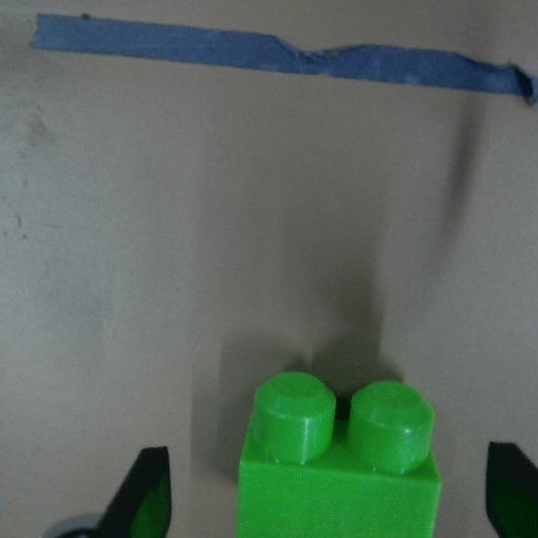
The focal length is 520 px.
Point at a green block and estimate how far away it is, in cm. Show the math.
Location: (321, 476)
Edge pixels: (242, 455), (430, 455)
Size in the image = 430 − 242 = 188 px
Real size ≈ 6.0 cm
Depth = focal length × real size ÷ size in the image = 520 × 6.0 ÷ 188 = 16.6 cm
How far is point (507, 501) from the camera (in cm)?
13.2
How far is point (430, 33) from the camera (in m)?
0.151
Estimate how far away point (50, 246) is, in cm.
17.9
